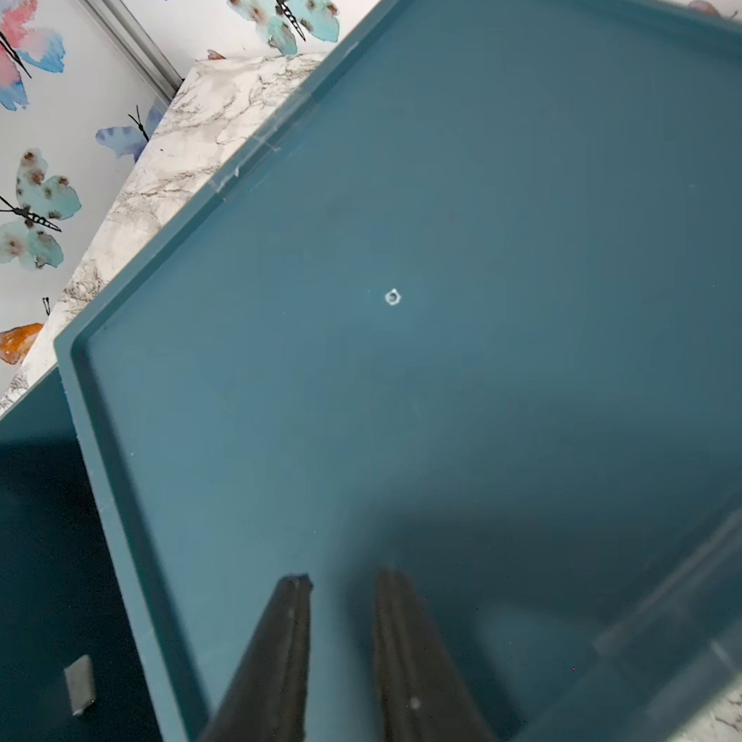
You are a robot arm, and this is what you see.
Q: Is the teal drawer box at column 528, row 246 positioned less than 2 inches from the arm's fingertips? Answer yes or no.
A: no
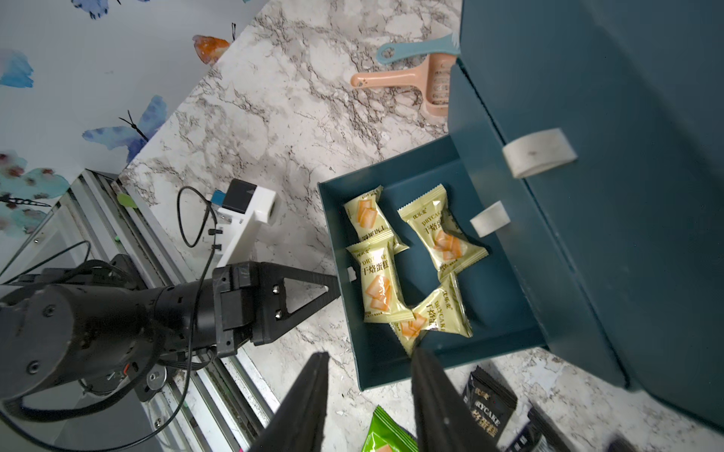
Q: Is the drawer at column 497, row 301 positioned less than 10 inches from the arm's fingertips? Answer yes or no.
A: yes
